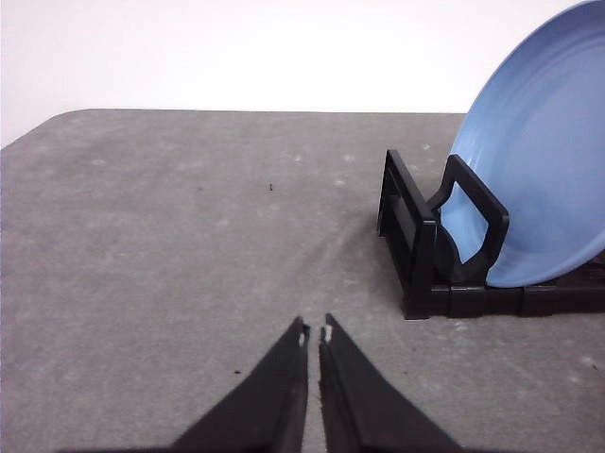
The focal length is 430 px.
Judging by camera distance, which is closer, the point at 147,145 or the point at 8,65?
the point at 147,145

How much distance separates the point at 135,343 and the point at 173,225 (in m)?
0.15

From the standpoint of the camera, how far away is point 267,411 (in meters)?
0.08

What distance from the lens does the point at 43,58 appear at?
2.187 ft

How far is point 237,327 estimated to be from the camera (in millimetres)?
289

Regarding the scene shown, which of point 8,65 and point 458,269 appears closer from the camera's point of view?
point 458,269

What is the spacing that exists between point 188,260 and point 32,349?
0.12 m

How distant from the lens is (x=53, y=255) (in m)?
0.36

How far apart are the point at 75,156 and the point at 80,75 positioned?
0.719 ft

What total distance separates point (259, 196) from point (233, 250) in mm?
103

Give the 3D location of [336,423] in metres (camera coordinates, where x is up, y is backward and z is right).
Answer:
(-0.041, -0.090, 0.004)

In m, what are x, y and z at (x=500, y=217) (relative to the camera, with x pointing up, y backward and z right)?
(0.005, -0.273, 0.118)

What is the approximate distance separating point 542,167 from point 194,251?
28.0 cm

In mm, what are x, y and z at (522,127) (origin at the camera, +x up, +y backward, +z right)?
(80, -351, 169)

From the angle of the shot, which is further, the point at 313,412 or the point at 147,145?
the point at 147,145

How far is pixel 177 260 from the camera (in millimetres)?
352

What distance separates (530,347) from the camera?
27.9cm

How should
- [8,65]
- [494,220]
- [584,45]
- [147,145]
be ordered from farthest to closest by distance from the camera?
[8,65] → [147,145] → [584,45] → [494,220]

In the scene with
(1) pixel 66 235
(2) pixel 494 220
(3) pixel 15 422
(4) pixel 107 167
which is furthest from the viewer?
(4) pixel 107 167

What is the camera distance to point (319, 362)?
0.11 meters

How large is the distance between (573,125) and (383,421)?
0.30 metres

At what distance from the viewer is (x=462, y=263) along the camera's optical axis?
316 millimetres

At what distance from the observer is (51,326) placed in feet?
0.94
